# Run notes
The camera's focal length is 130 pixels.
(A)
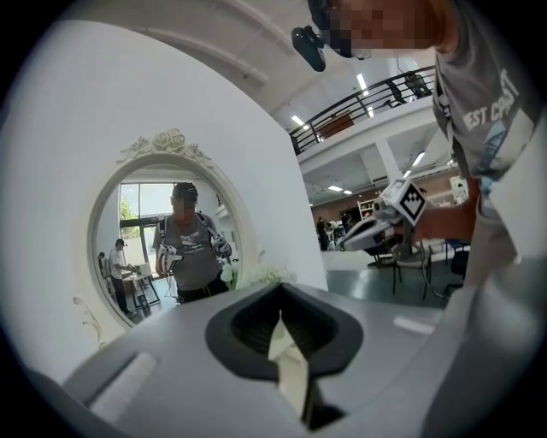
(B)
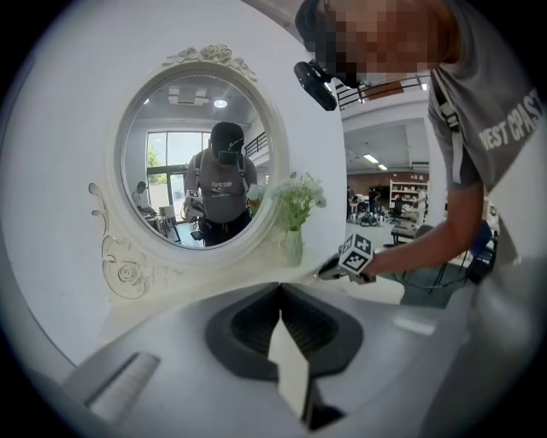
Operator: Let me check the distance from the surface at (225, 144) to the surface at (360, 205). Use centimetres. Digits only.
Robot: 606.1
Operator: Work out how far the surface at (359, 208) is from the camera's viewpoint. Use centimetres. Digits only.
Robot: 503.0
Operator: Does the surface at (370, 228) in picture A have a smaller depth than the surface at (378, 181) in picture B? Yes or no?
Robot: yes
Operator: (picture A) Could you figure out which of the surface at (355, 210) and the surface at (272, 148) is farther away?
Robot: surface at (355, 210)
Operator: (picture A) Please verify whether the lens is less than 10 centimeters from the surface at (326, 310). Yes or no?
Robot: yes
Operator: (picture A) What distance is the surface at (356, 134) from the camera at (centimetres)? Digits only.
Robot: 213.8
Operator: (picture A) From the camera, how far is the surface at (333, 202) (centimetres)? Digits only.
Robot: 576.5
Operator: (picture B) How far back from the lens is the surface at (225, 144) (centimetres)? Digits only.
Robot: 34.8
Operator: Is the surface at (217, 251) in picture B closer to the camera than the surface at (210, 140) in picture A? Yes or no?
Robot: yes
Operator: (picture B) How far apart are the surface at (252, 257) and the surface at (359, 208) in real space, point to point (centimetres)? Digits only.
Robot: 596.0
